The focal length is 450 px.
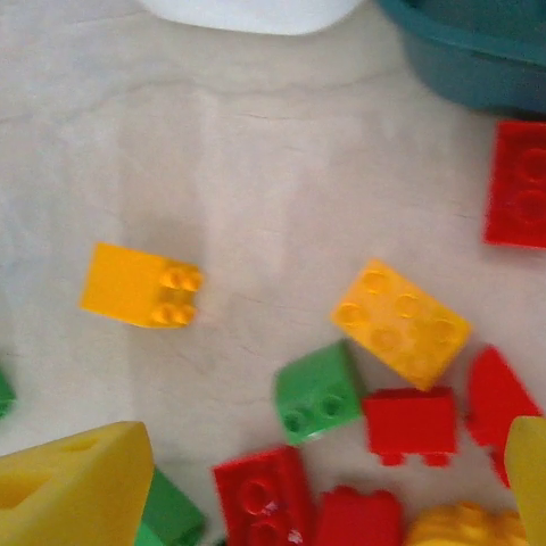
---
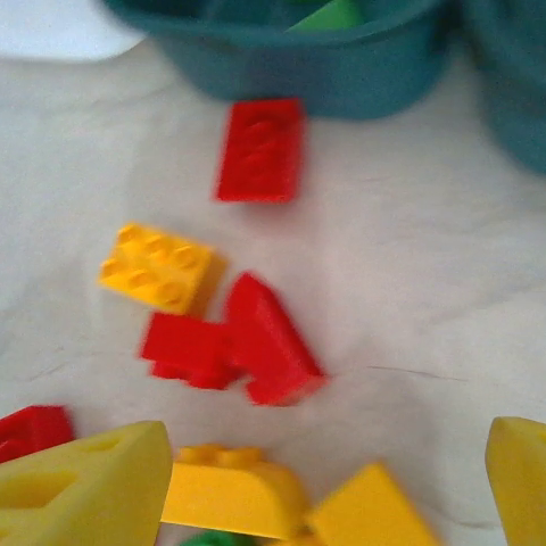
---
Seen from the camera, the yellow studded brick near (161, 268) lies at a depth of 19.0 cm.
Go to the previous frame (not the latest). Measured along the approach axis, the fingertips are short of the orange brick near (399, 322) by 8.0 cm.
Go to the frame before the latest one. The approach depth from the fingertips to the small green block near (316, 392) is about 6.5 cm.
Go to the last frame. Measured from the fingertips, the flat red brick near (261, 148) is 13.8 cm away.
